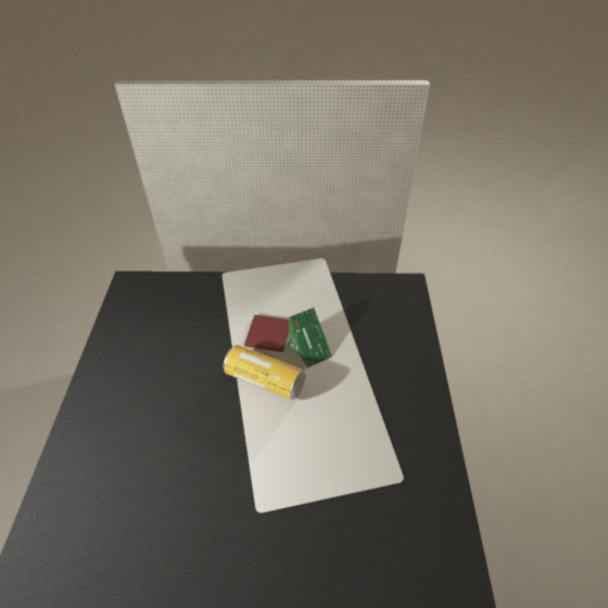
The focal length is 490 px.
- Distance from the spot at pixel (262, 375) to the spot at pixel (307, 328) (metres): 0.13
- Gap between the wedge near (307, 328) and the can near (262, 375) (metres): 0.03
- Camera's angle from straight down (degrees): 43
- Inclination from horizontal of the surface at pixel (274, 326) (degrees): 0
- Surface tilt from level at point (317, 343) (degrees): 43
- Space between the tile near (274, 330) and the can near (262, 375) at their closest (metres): 0.03
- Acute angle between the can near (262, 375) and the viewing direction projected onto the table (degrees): 64
